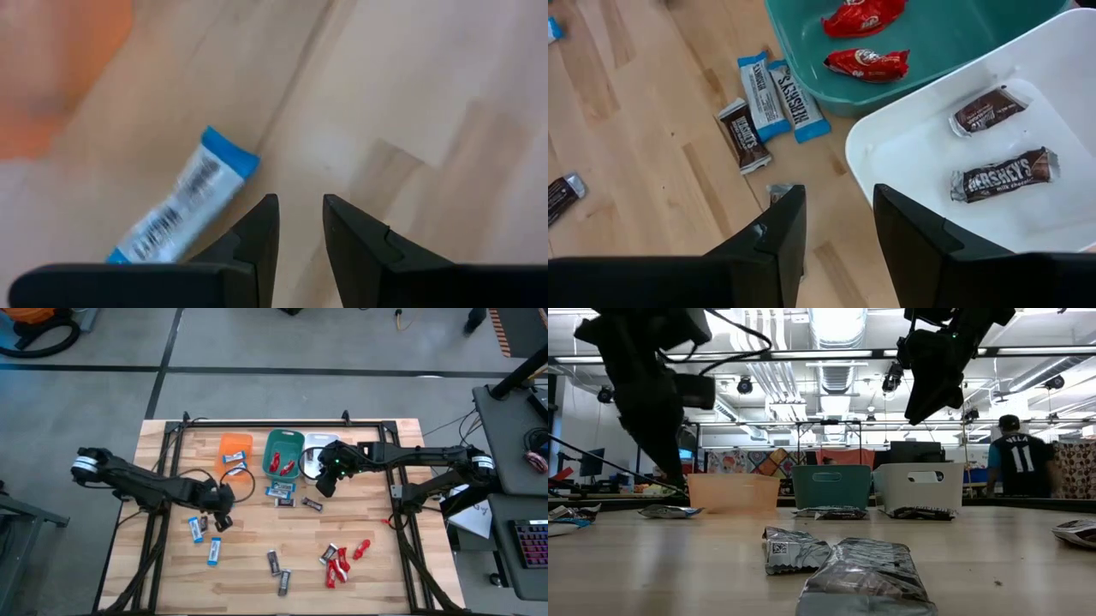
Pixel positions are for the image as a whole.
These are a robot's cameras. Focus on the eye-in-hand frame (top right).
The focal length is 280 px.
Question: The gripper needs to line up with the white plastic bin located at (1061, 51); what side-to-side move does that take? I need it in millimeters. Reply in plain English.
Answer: Should be 170 millimetres to the right.

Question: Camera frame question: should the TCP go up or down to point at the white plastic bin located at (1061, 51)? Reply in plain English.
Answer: Up.

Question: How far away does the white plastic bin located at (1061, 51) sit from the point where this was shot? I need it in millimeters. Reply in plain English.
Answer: Roughly 208 millimetres from the viewpoint.

